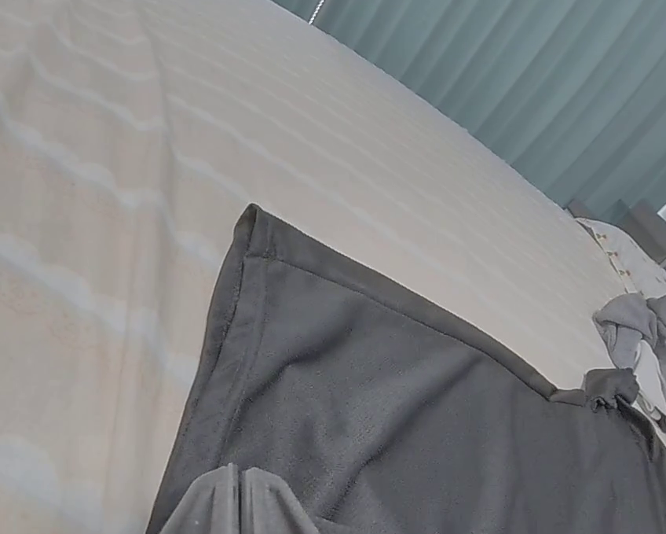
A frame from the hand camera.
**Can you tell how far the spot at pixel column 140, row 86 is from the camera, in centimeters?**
About 30cm.

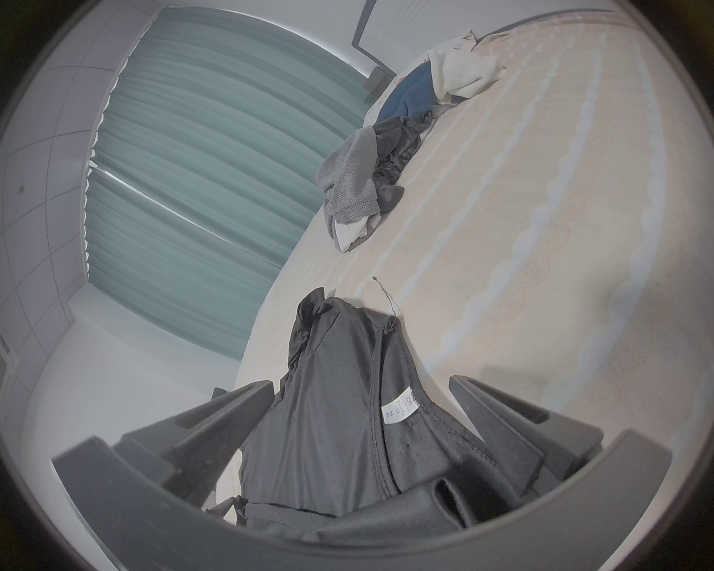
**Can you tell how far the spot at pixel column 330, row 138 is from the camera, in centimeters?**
About 121cm.

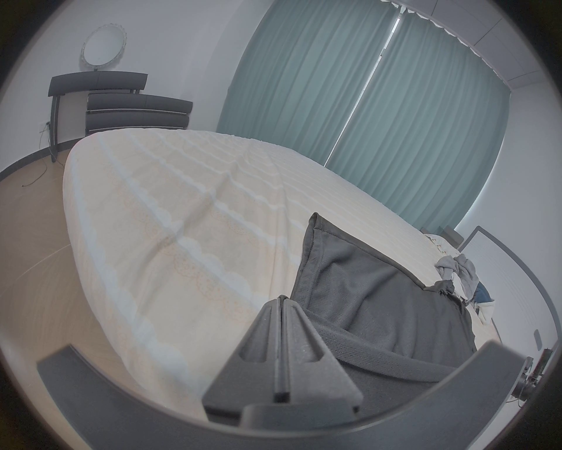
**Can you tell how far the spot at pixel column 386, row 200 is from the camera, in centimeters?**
About 141cm.

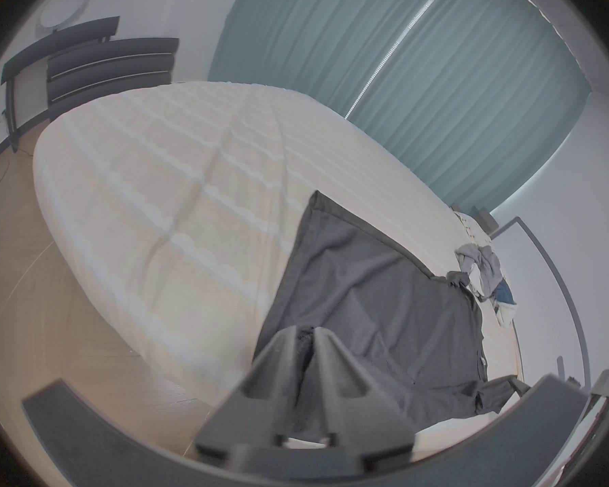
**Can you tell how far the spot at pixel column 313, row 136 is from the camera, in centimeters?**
About 48cm.

